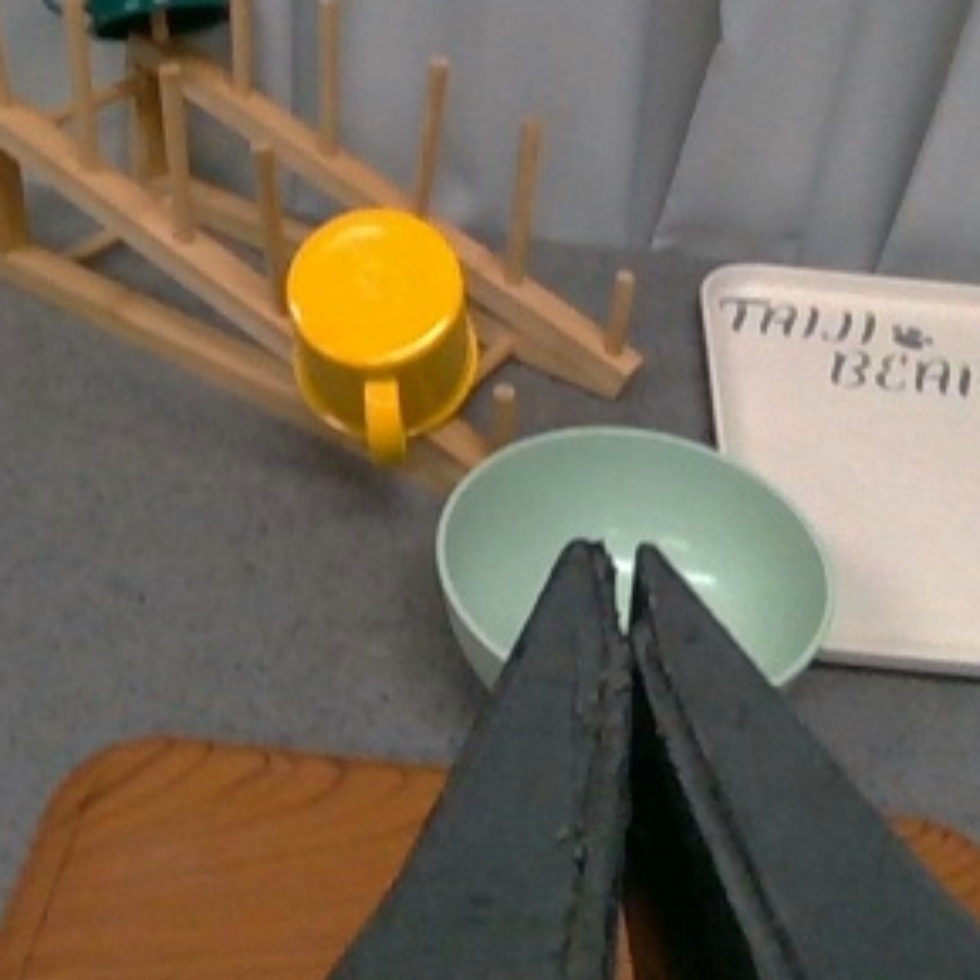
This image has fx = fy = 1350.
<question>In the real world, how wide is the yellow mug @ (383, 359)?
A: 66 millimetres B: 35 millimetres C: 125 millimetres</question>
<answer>A</answer>
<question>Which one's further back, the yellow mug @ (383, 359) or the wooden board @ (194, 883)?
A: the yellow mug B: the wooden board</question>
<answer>A</answer>
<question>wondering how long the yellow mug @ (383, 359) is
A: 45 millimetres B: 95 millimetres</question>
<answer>B</answer>
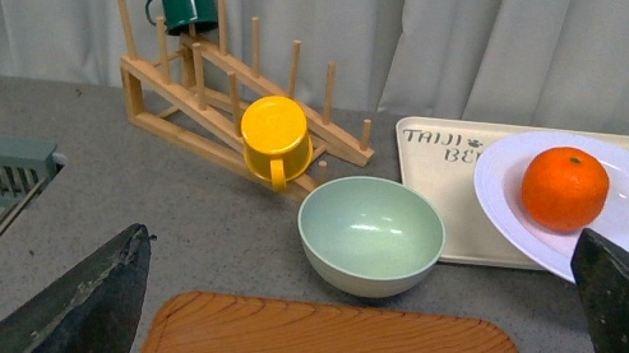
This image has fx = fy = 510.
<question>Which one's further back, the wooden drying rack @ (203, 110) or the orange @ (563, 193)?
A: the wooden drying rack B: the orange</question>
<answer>A</answer>
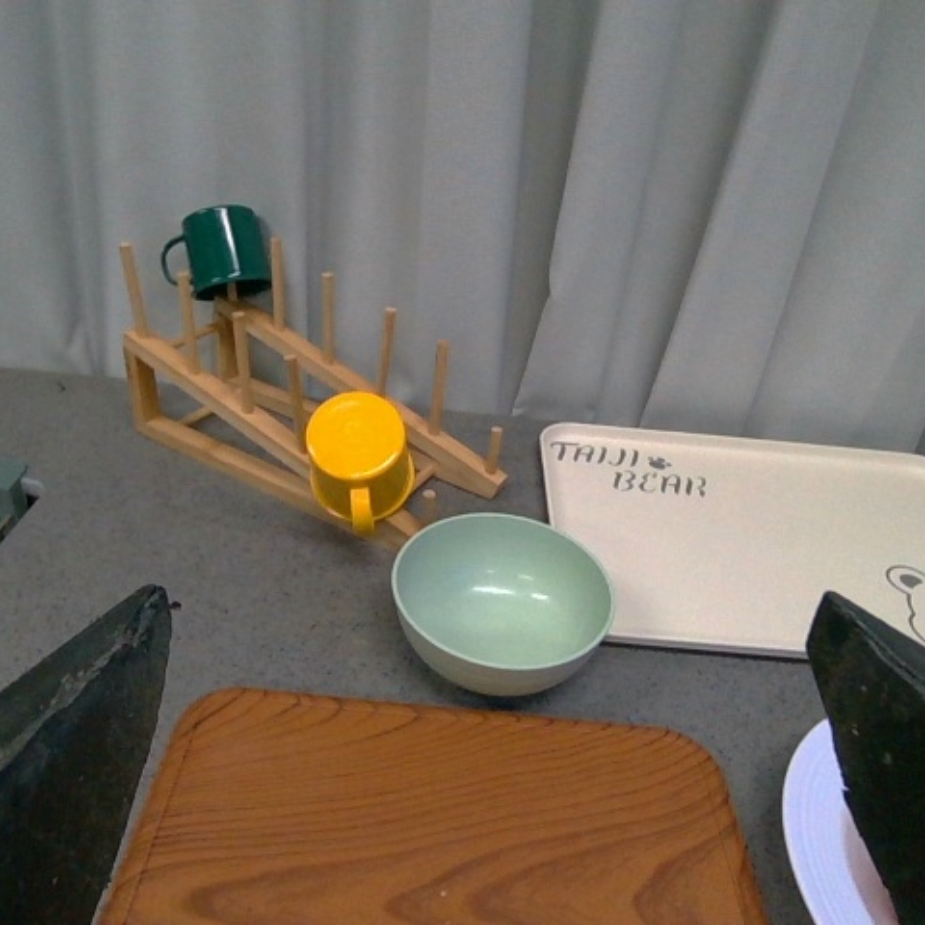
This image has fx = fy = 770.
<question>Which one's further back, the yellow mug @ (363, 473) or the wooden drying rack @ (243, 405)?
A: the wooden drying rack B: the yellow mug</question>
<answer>A</answer>
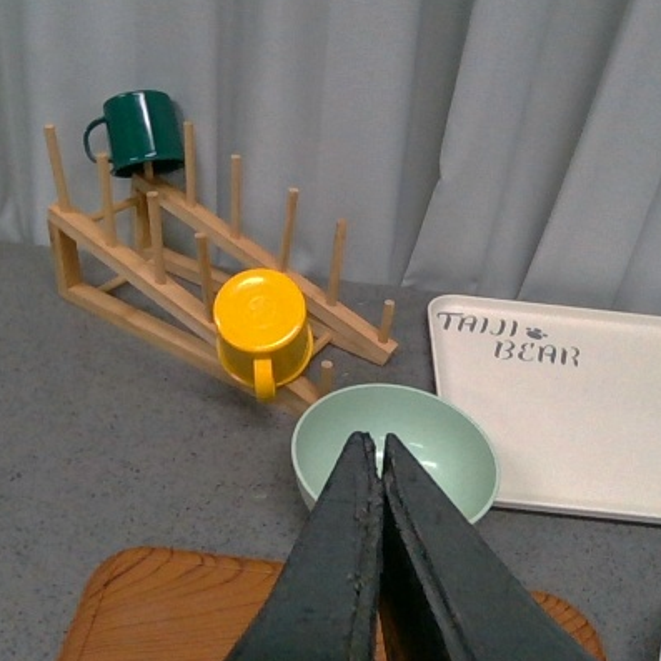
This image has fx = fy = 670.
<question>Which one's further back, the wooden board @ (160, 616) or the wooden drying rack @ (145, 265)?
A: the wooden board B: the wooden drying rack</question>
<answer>B</answer>
